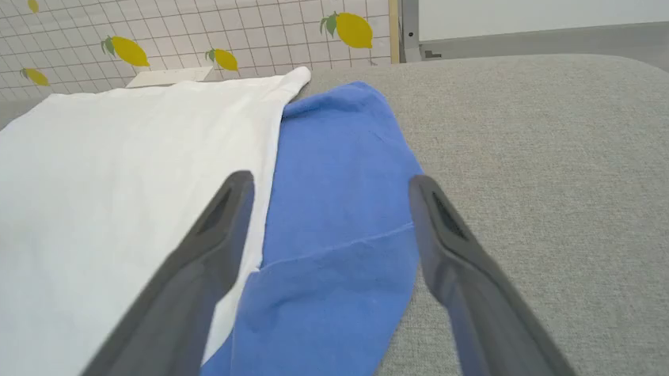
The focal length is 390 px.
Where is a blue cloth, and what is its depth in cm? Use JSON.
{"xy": [287, 374], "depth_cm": 18.2}
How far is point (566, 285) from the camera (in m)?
0.21
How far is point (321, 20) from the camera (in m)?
0.91
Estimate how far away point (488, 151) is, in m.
0.30
